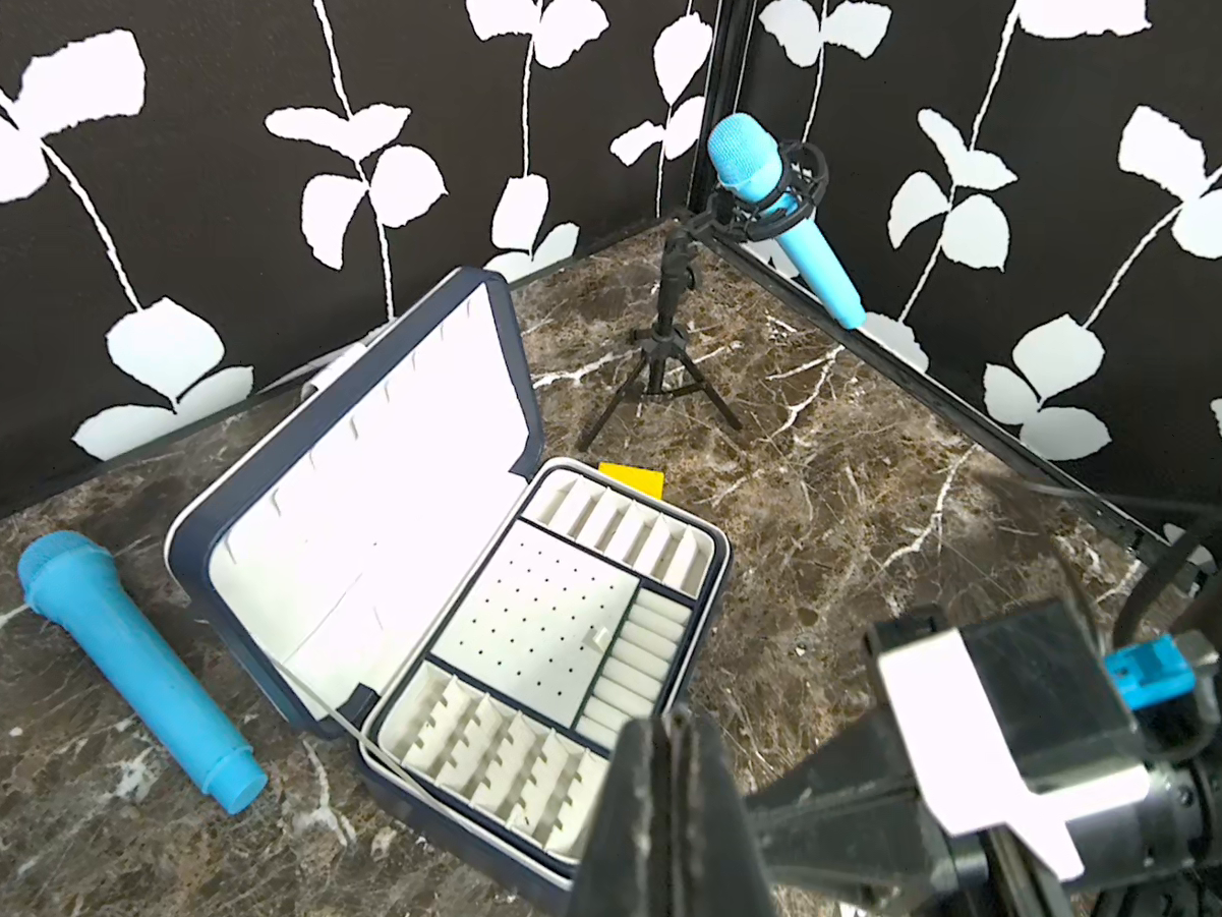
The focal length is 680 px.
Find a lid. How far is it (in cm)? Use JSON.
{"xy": [325, 551], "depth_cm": 35.9}
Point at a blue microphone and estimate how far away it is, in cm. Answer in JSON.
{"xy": [745, 157], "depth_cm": 49.1}
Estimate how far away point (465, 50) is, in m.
0.616
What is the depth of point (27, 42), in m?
0.414
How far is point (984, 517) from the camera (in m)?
0.645
